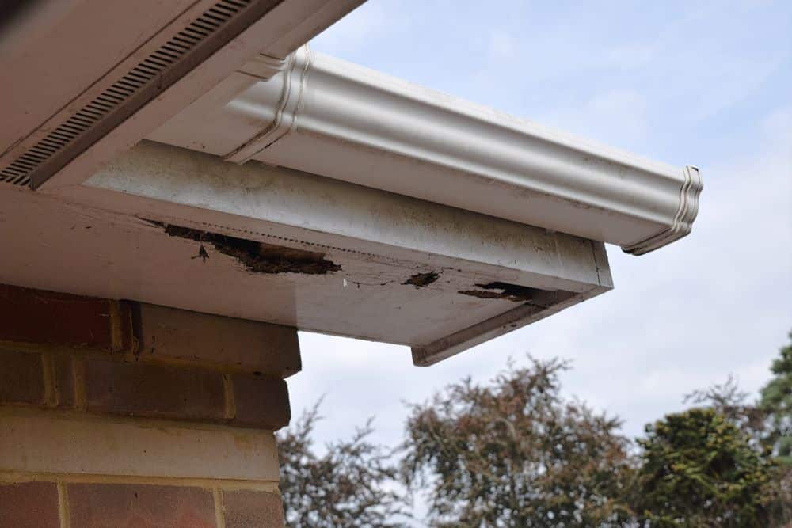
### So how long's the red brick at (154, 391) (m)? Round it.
Roughly 0.20 metres.

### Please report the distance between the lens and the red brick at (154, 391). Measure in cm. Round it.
Roughly 230 centimetres.

